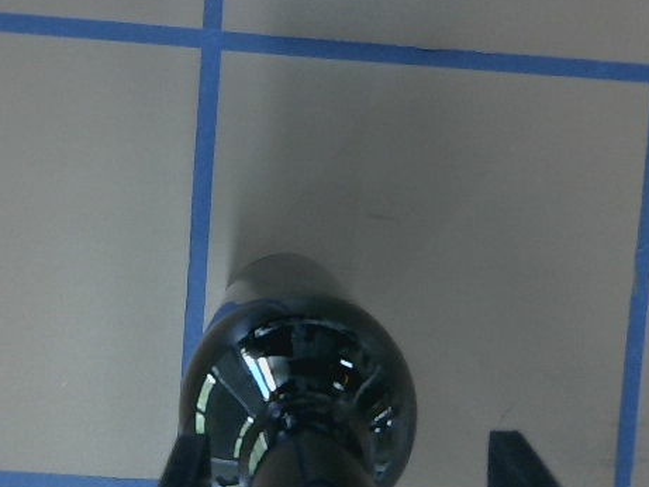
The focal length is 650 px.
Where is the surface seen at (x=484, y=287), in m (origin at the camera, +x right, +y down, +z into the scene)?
(0.086, 0.024, 0.356)

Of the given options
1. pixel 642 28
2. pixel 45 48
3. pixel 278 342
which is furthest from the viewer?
pixel 642 28

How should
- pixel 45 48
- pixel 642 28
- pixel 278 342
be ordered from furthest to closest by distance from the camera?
pixel 642 28, pixel 45 48, pixel 278 342

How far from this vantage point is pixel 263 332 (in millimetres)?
190

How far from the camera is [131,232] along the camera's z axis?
33.7cm

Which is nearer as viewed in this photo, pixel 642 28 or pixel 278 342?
pixel 278 342

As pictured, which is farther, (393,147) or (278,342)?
(393,147)

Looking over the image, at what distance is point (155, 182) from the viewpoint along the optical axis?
33.6cm

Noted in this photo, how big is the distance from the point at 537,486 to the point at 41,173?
28.7 cm

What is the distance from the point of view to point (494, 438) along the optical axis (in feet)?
0.503

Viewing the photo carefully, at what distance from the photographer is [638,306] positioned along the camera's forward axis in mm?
364

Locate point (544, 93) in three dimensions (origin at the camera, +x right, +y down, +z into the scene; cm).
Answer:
(11.7, -8.0, 34.9)

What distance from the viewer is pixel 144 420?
0.346 meters

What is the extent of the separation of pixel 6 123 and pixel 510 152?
26.4cm

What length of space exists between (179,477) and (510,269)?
0.857 ft

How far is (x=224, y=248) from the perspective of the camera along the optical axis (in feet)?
1.122

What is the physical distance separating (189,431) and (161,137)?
18.6 centimetres

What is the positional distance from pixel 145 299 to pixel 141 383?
45 mm

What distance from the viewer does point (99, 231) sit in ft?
1.101

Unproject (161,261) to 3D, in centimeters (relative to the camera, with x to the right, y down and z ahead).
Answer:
(-8.6, 0.9, 34.0)

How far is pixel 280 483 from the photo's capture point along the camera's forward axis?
5.51 inches

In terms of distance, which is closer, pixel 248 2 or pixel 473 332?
pixel 248 2
